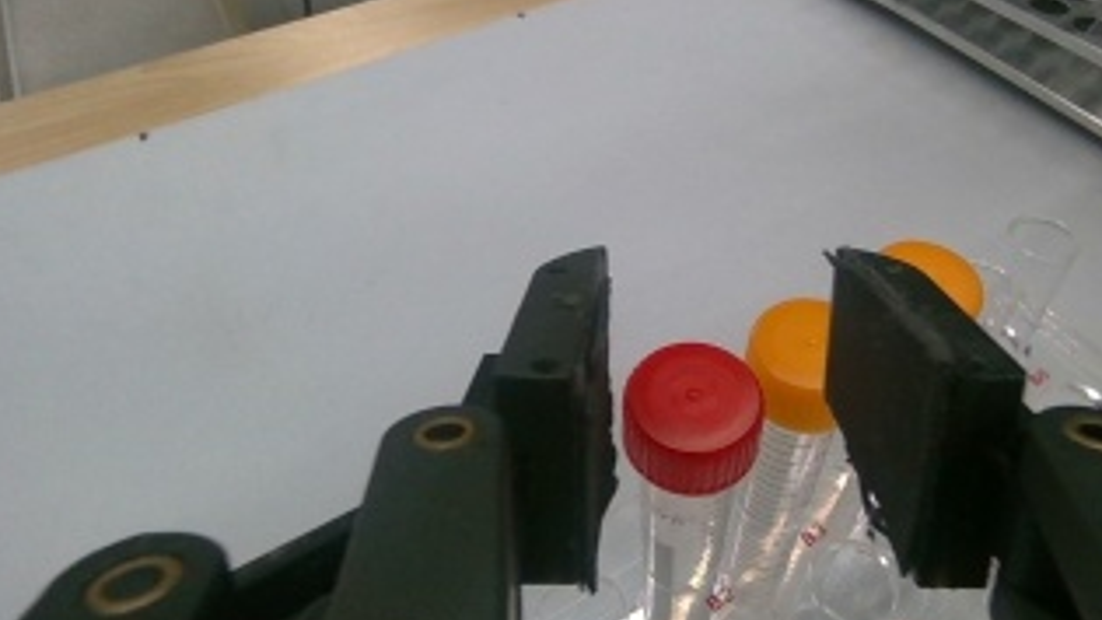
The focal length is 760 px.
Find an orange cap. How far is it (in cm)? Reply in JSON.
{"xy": [788, 331], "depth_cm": 12.6}
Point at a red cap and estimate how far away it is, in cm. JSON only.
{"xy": [690, 394], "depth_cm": 11.2}
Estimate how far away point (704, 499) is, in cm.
11.5
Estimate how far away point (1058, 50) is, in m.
0.363
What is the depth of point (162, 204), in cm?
32.0
